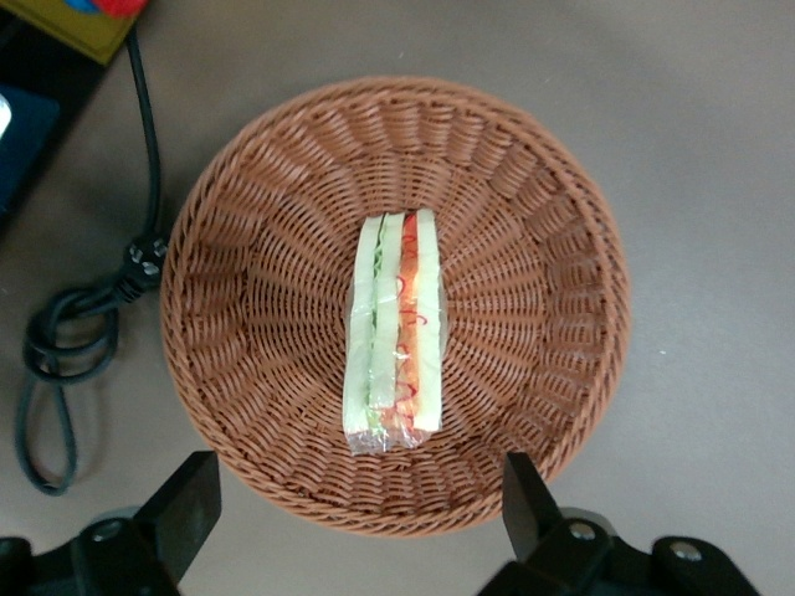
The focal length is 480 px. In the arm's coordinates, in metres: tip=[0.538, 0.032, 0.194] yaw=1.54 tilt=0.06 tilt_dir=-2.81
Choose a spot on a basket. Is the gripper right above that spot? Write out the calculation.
Basket: at (352, 152)
Spot straight below the gripper: (378, 397)
Gap right in the image ~ -0.022 m
Gap up in the image ~ 0.136 m
Image right, in the arm's axes = (cos(yaw), sin(yaw)) = (cos(1.54), sin(1.54)) = (0.031, 1.000)
Image up, in the arm's axes = (-sin(yaw), cos(yaw)) = (-1.000, 0.031)
Move = gap right * image right + gap up * image up = -0.022 * (0.031, 1.000) + 0.136 * (-1.000, 0.031) = (-0.137, -0.018) m
New position = tip + move = (0.538, 0.032) + (-0.137, -0.018) = (0.401, 0.014) m
Length of the move = sqrt((-0.137)**2 + (-0.018)**2) = 0.138 m
Lined up (within 0.02 m)? 0.138 >= 0.02, so no
